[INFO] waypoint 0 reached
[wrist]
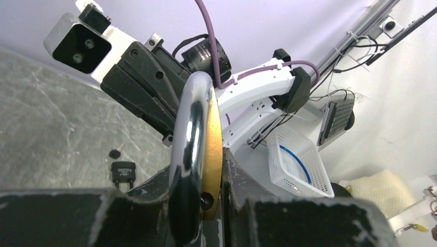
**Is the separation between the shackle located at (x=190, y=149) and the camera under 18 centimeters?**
Yes.

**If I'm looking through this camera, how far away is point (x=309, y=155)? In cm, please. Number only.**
104.4

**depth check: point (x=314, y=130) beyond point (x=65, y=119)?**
Yes.

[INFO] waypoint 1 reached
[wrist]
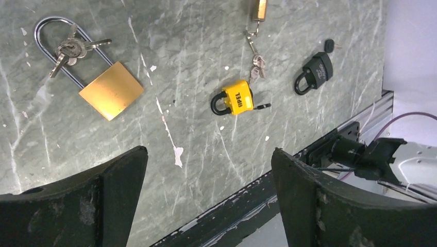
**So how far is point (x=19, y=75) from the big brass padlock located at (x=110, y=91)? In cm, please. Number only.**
8.4

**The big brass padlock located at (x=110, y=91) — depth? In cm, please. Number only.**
25.2

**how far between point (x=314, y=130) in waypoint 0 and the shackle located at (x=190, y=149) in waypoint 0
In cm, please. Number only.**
119.6

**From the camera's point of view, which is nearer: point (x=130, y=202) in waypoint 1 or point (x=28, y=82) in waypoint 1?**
point (x=130, y=202) in waypoint 1

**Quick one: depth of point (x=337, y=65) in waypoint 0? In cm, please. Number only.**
75.4

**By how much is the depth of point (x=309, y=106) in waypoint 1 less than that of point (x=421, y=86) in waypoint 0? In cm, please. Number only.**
65.6

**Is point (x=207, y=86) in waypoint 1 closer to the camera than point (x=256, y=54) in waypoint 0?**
Yes.

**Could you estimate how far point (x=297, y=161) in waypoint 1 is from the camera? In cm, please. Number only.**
11.4

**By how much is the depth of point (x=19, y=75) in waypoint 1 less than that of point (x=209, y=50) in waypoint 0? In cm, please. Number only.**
8.1

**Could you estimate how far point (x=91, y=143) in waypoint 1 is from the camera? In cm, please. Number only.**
27.0

